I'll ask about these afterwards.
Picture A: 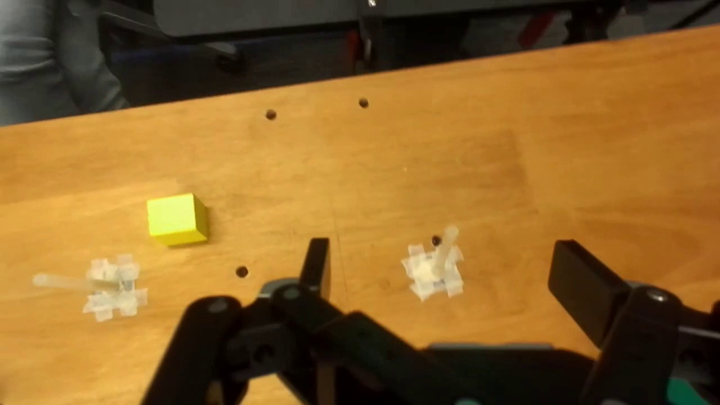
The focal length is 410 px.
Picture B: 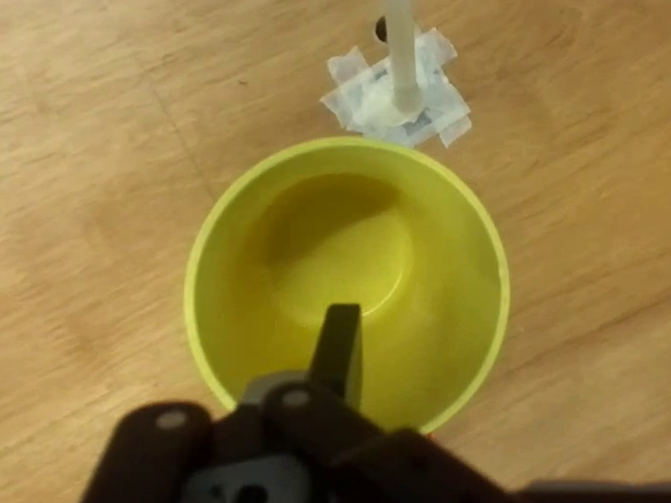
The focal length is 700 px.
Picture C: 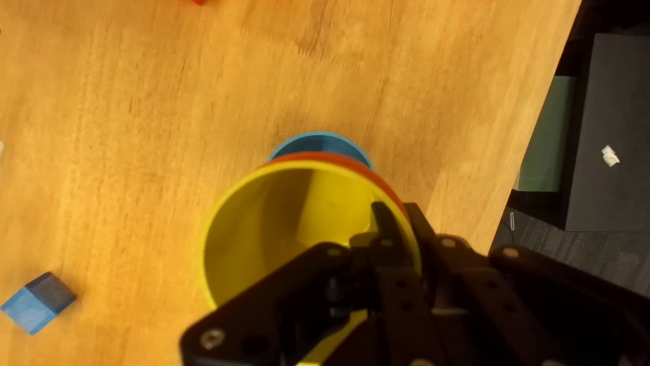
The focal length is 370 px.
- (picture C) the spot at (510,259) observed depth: 11.7 centimetres
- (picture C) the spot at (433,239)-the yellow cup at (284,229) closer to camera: the spot at (433,239)
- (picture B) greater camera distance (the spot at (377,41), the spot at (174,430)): the spot at (377,41)
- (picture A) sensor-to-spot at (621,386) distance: 7.3 centimetres
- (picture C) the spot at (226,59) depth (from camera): 30.2 centimetres
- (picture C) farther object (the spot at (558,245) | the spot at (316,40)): the spot at (558,245)
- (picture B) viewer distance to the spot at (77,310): 25.0 centimetres
